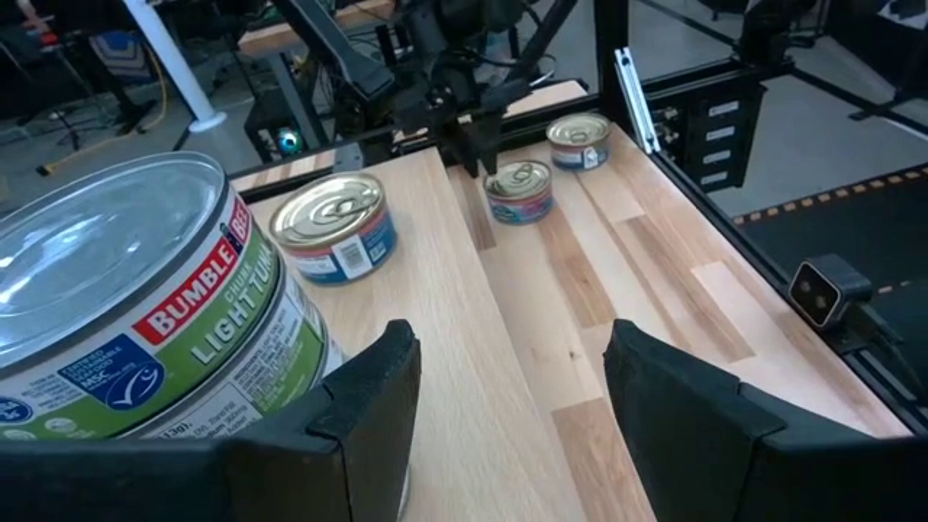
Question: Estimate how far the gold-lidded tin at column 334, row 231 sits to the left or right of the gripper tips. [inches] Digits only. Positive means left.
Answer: 4.0

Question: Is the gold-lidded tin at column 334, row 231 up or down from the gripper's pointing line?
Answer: down

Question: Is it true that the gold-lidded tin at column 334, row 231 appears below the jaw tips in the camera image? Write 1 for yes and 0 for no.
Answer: 0

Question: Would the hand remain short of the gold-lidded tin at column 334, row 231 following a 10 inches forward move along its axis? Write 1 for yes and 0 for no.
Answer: 0

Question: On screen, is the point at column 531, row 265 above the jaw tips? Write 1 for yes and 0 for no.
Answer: 1

